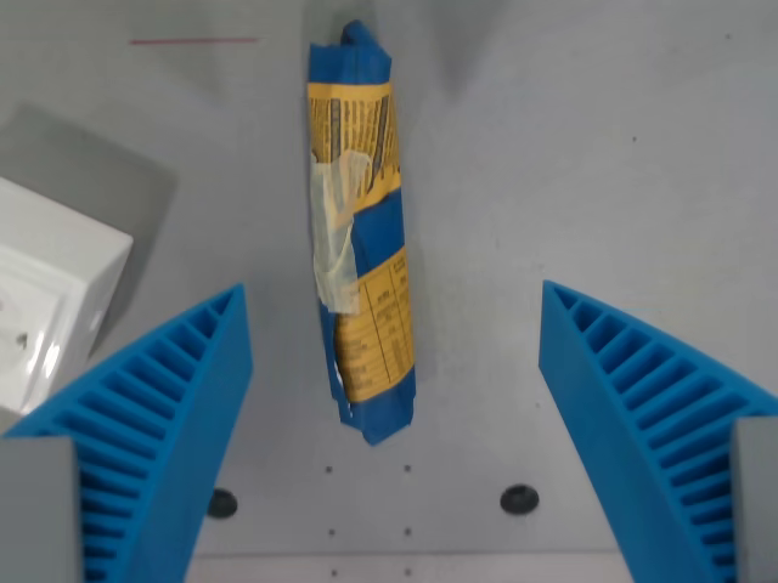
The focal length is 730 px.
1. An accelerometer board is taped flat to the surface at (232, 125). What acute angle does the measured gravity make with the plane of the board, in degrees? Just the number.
90
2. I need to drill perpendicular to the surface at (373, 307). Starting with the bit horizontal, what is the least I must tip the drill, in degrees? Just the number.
47
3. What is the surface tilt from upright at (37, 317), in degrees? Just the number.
88
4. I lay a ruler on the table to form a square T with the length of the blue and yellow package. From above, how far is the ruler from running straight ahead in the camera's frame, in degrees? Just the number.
85
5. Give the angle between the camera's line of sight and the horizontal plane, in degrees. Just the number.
67
